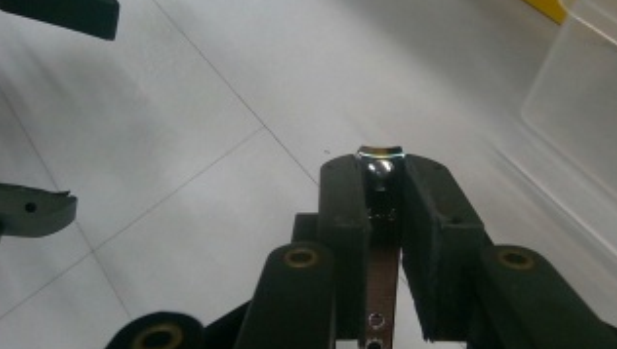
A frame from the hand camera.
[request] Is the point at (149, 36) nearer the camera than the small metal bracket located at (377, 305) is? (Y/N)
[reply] N
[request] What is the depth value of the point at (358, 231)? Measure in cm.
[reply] 7.2 cm
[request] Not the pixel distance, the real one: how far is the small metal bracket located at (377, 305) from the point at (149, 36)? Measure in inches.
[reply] 8.1 in
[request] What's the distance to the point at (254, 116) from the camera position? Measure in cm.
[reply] 20.6 cm
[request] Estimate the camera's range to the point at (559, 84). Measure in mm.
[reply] 134 mm
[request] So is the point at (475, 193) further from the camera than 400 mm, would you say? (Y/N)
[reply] N
